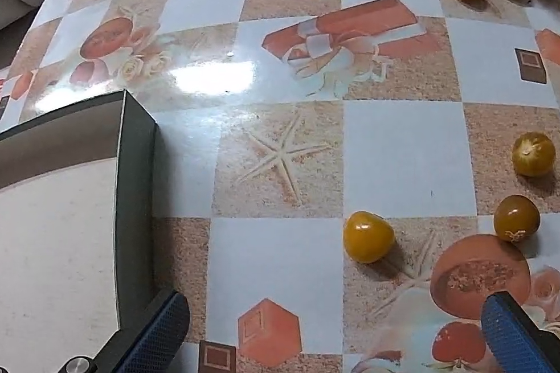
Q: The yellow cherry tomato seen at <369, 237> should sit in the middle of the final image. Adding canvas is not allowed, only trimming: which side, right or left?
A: left
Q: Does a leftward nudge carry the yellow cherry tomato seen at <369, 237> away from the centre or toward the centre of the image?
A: toward the centre
